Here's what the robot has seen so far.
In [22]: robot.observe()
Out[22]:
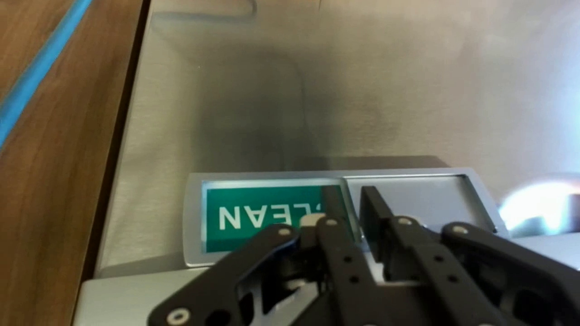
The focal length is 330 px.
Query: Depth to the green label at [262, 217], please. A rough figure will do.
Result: approximately 17 centimeters
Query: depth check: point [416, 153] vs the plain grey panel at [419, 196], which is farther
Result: point [416, 153]
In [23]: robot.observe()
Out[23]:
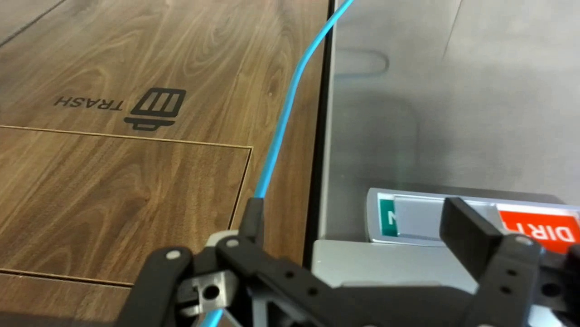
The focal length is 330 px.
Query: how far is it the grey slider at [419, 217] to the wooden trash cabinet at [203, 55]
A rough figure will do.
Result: approximately 36 centimeters
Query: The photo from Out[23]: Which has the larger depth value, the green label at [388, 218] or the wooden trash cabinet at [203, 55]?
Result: the wooden trash cabinet
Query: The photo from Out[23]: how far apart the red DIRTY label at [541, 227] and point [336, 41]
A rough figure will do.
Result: approximately 34 centimeters
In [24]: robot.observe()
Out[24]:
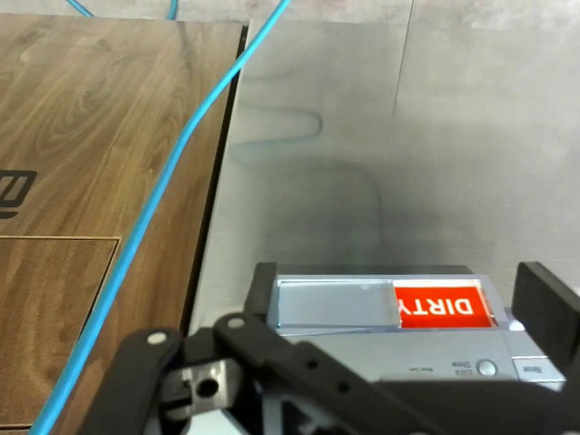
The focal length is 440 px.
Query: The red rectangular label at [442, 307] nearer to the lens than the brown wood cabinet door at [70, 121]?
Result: yes
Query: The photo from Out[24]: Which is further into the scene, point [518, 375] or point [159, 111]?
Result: point [159, 111]
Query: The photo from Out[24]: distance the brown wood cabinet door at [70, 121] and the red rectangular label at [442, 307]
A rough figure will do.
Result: approximately 44 centimeters
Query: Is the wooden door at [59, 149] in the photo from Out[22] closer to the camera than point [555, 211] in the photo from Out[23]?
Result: yes
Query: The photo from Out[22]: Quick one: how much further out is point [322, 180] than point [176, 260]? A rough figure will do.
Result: approximately 3 centimeters
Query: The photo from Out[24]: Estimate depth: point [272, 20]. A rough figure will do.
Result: approximately 51 centimeters
